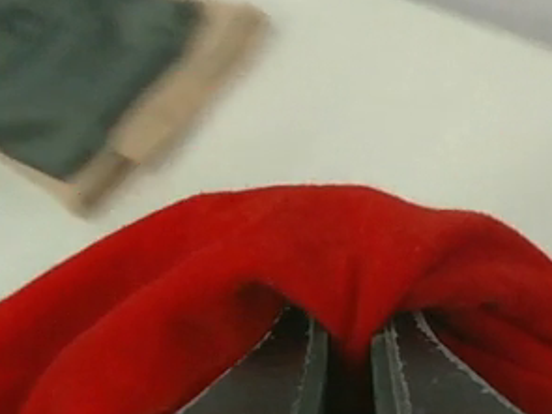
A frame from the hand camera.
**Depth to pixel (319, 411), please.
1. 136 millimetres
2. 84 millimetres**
2

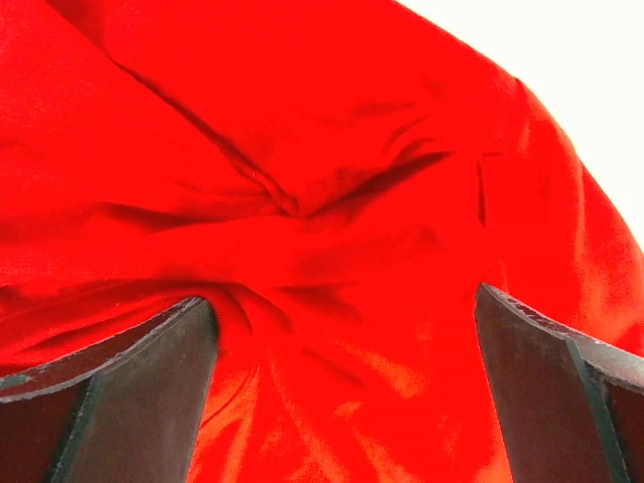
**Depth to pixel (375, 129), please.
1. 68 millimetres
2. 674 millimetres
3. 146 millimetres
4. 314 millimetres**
3

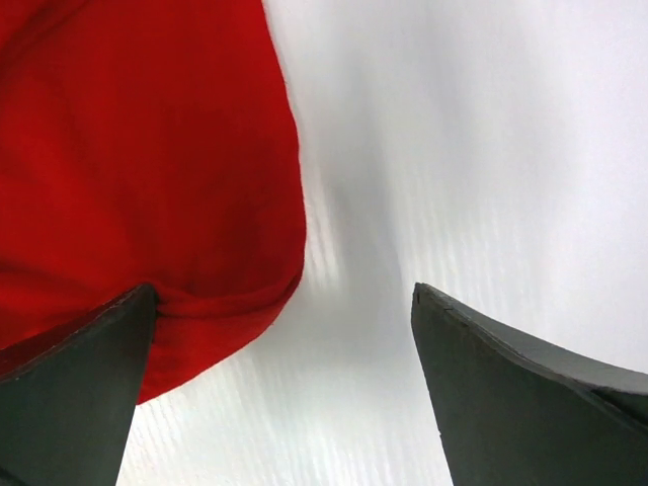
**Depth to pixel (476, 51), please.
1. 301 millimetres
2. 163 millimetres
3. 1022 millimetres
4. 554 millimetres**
2

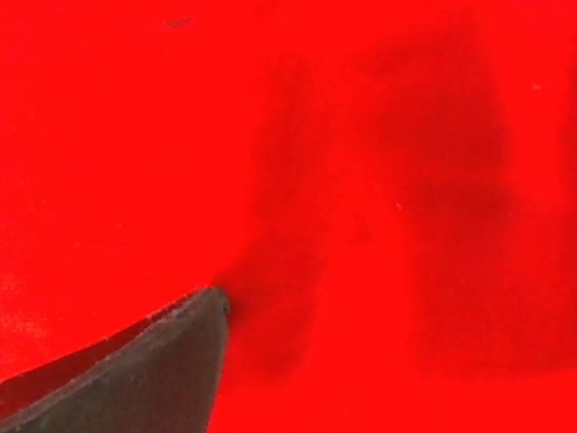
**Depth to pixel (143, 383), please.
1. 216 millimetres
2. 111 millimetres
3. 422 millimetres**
2

